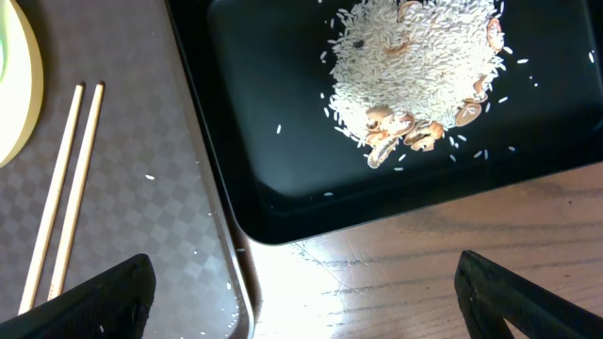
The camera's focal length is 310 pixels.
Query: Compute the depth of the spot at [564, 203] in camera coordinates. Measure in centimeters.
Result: The spot at [564, 203] sits about 22.2 centimeters away.
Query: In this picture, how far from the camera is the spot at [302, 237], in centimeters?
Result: Depth: 19.8 centimeters.
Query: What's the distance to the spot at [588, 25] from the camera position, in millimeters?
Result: Around 206 millimeters.
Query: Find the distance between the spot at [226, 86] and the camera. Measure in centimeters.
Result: That's 22.6 centimeters.
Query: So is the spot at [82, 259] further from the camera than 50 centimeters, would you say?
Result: No
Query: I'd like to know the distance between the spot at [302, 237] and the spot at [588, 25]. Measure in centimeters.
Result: 23.9 centimeters or so.
